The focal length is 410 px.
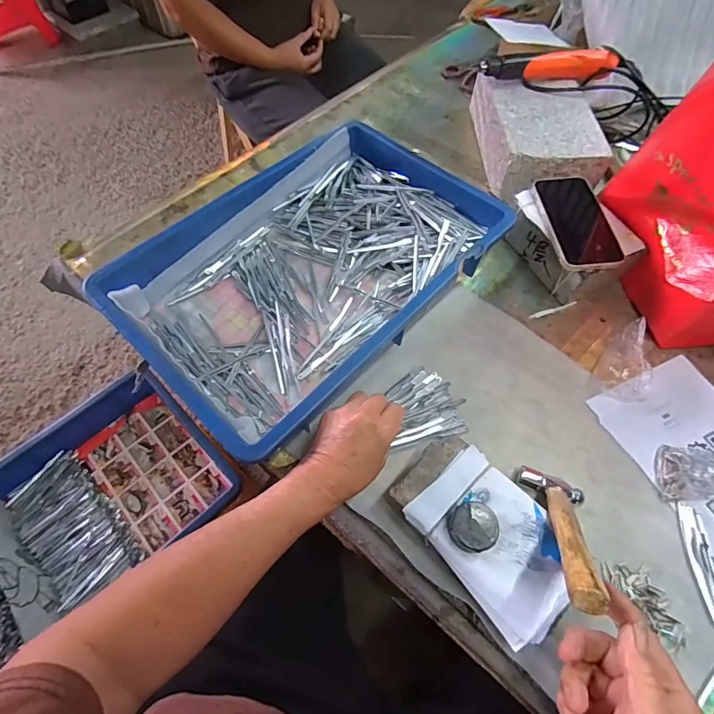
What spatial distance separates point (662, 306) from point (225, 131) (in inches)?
48.59

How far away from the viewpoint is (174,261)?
49.1cm

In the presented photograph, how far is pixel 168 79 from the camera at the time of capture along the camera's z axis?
58.79 inches

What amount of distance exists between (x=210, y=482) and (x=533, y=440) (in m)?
0.50

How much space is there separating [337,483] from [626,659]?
0.715 feet

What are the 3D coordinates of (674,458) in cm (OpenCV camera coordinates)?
(33.0, 10.5, 42.8)

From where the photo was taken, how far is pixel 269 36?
0.90 metres

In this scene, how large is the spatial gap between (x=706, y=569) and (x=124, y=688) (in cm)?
48.0

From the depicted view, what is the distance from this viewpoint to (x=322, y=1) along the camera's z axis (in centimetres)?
86.6

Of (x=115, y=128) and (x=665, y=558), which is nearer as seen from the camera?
(x=665, y=558)

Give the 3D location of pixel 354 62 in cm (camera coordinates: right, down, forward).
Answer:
(-0.7, -67.7, 94.6)

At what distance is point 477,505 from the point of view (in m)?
0.35

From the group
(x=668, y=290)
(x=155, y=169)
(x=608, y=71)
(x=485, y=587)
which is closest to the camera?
(x=485, y=587)

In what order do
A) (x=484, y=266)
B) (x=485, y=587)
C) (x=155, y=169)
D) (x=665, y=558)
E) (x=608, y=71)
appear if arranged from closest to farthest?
(x=485, y=587), (x=665, y=558), (x=484, y=266), (x=608, y=71), (x=155, y=169)

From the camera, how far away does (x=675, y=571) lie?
0.38 meters

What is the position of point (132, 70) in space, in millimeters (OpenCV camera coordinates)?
(-820, -1047, 1503)

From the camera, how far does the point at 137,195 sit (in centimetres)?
130.6

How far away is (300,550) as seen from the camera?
46.7cm

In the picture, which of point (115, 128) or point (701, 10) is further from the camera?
point (115, 128)

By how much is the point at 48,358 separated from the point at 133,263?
0.80 m

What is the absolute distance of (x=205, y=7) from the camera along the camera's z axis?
80.4cm

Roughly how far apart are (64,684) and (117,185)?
144.2 centimetres

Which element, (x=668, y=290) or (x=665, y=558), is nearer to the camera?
(x=665, y=558)
